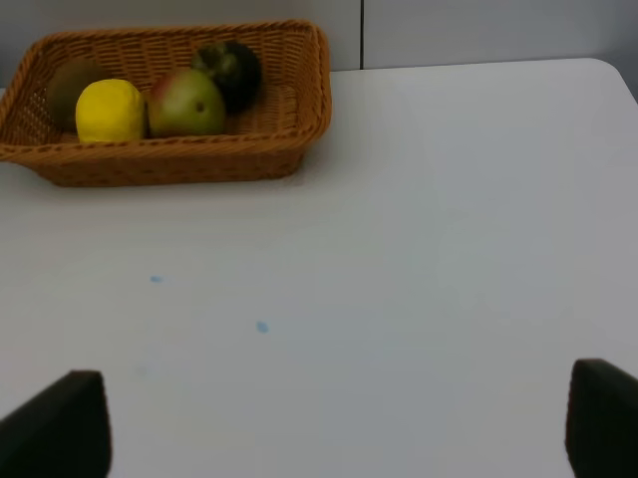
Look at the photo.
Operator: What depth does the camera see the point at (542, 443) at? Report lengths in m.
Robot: 0.389 meters
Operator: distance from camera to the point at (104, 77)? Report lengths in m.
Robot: 0.597 meters
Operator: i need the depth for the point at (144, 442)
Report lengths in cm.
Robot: 39.6 centimeters
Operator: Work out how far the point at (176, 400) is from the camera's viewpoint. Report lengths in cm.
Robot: 41.4 centimeters
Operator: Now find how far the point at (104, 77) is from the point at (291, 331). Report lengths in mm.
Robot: 331 millimeters
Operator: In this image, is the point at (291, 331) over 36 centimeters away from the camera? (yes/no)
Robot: Yes
